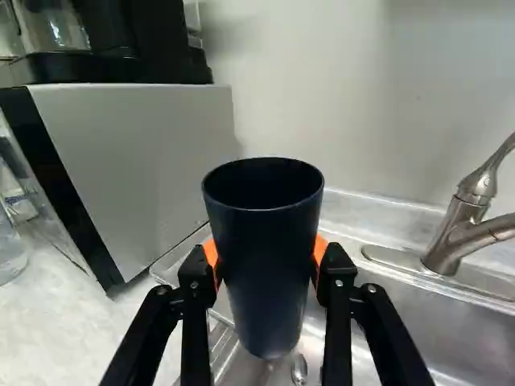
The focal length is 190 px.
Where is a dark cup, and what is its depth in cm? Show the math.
Position in the image: (263, 201)
Endpoints: (240, 340), (266, 157)
Size in pixels = √((266 − 240)² + (340 − 157)²) = 185 px
Physical size ≈ 14.1 cm
Distance = focal length × physical size ÷ size in pixels = 190 × 14.1 ÷ 185 = 14.5 cm
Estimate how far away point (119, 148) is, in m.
0.268
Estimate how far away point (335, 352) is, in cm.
8.6
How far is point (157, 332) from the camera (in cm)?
10.5
